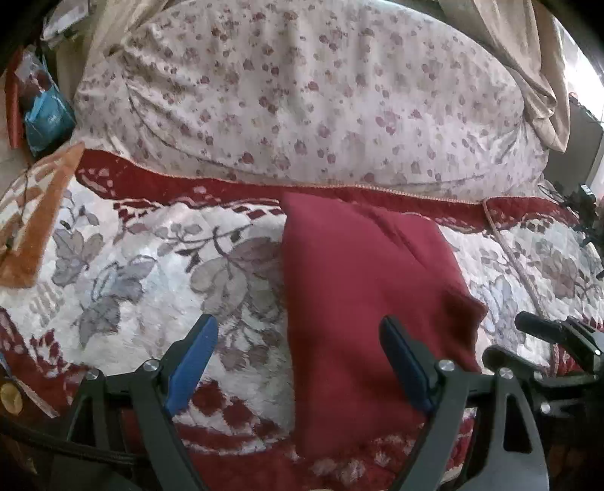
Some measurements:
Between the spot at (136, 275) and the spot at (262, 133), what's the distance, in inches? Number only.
14.2

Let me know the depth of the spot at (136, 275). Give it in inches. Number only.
9.1

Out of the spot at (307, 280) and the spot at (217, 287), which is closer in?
spot at (307, 280)

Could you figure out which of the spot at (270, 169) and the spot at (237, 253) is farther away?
spot at (270, 169)

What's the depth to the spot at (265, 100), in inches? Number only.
16.3

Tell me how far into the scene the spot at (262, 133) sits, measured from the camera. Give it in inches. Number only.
17.0

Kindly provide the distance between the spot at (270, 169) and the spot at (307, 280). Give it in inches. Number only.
13.6

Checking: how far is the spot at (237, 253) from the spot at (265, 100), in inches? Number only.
13.9

